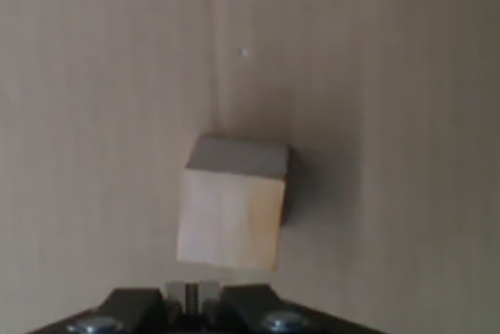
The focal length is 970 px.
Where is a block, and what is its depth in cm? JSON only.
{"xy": [238, 169], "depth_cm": 28.8}
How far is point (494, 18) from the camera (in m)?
0.29
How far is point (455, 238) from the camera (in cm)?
30.9
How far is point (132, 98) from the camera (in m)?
0.31
